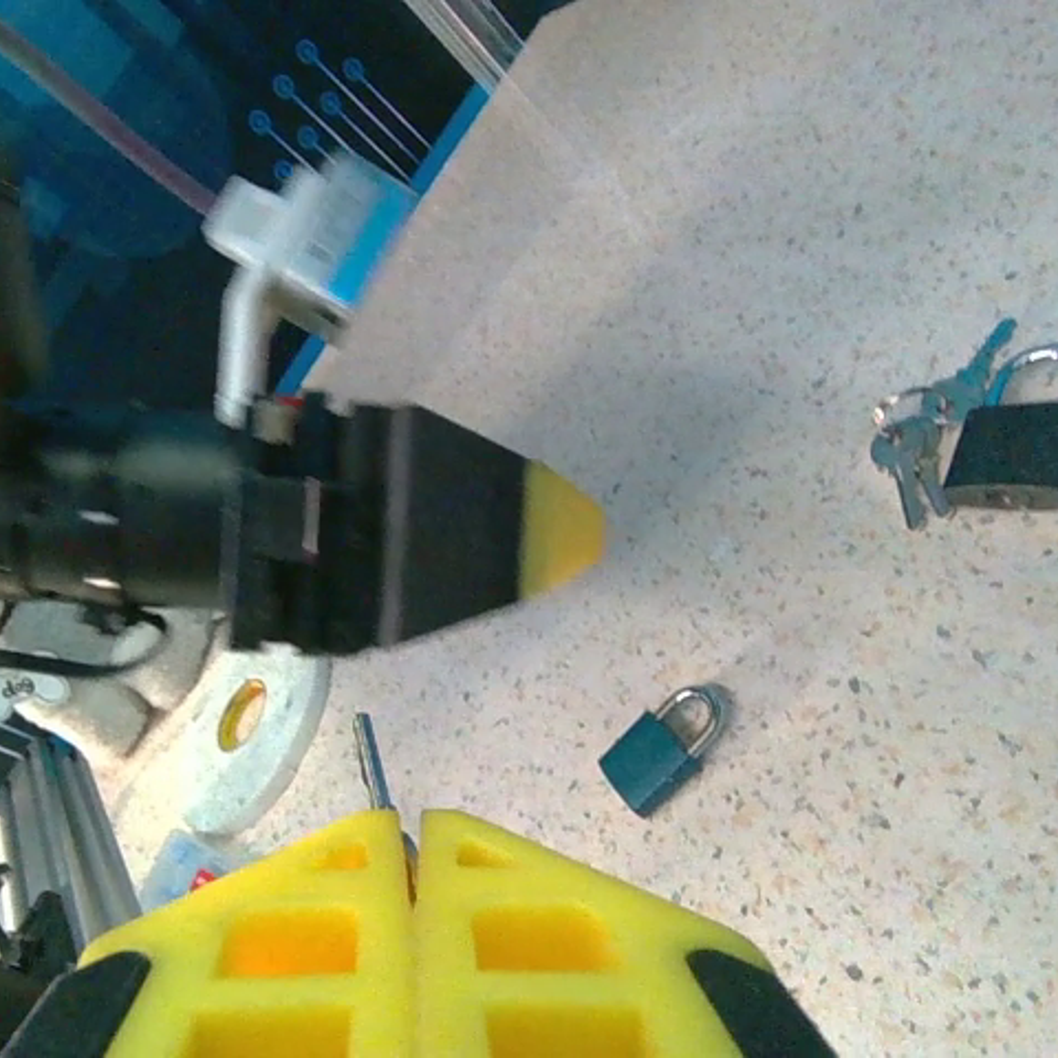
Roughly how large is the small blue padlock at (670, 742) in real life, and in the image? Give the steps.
True size ≈ 4.4 cm
Endpoints: (617, 793), (721, 694)
Apparent size = √((721 - 617)² + (793 - 694)²) = 144 px
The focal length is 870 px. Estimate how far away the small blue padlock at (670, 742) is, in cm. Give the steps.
Distance from the camera = focal length · true size / apparent size = 870 · 4.4 / 144 = 26.6 cm
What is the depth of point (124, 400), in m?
0.709
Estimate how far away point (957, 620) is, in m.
0.228
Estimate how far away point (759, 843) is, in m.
0.236
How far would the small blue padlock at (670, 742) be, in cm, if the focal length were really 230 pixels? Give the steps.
Distance from the camera = focal length · true size / apparent size = 230 · 4.4 / 144 = 7.0 cm
